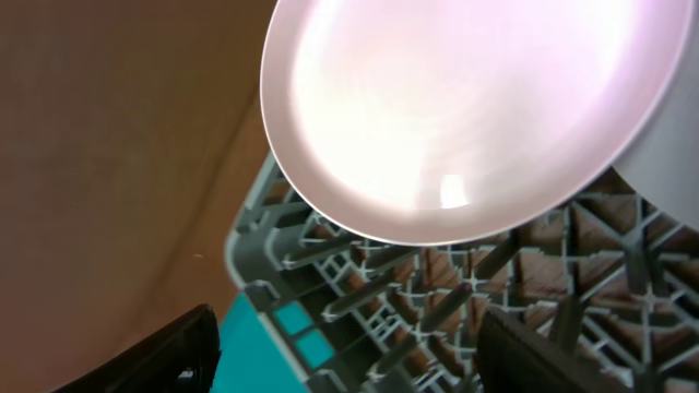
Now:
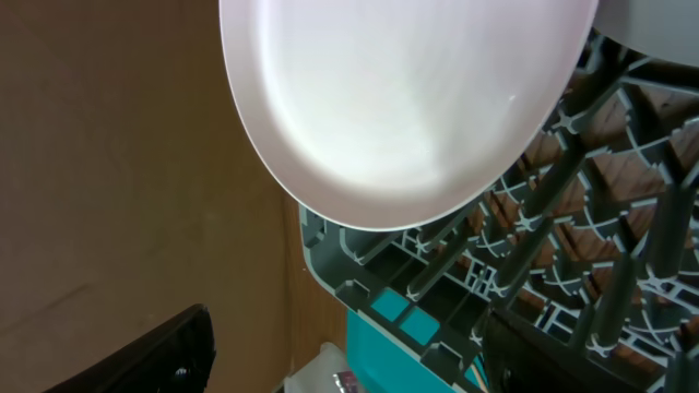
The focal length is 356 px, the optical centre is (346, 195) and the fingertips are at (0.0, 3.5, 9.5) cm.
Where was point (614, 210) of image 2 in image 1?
[522, 301]
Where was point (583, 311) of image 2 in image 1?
[462, 381]
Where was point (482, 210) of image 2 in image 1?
[413, 262]
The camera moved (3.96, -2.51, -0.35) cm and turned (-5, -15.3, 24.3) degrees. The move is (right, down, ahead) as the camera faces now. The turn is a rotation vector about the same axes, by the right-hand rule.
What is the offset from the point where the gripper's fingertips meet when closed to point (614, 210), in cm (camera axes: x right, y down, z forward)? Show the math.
Same point in image 1: (522, 301)
Lens distortion: small
Corrected for the turn = (522, 301) rotated by (5, 15.3, -24.3) degrees = (685, 168)
Parallax in x = 685 - 614 = 71 px
Pixels from centre = 685 - 346 = 339 px
Depth = (focal length * move right - pixels from centre * move ahead) / parallax = (356 * 3.96 - 339 * (-0.35)) / 71 = (1409.76 - (-118.65)) / 71 = 1528.41 / 71 = 21.5 cm
Right of the camera ~ 16.4 cm
Down from the camera ~ 0.9 cm
Offset = (right, down, depth) - fingertips = (16.4, 0.9, 21.5) - (0.0, 3.5, 9.5) = (16.4, -2.6, 12.0) cm
If I closed now, would that point be between the fingertips? no
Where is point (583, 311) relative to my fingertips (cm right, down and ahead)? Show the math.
Same point in image 1: (462, 381)
Lens distortion: small
Corrected for the turn = (462, 381) rotated by (5, 15.3, -24.3) degrees = (644, 278)
Parallax in x = 644 - 583 = 61 px
Pixels from centre = 644 - 346 = 298 px
Depth = (focal length * move right - pixels from centre * move ahead) / parallax = (356 * 3.96 - 298 * (-0.35)) / 61 = (1409.76 - (-104.3)) / 61 = 1514.06 / 61 = 24.8 cm
Right of the camera ~ 16.8 cm
Down from the camera ~ 8.2 cm
Offset = (right, down, depth) - fingertips = (16.8, 8.2, 24.8) - (0.0, 3.5, 9.5) = (16.8, 4.7, 15.3) cm
If I closed now, would that point be between the fingertips? no
